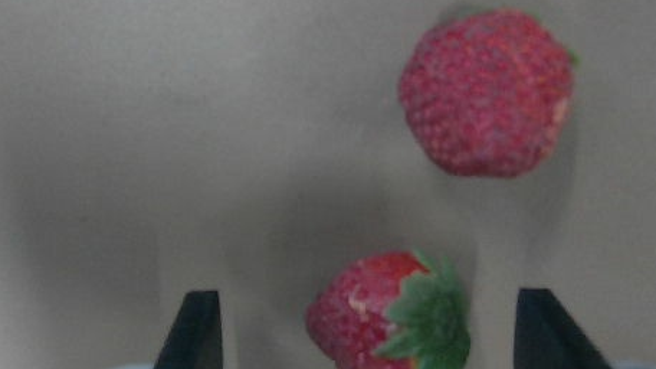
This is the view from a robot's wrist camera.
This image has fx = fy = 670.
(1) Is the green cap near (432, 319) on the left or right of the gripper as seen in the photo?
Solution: right
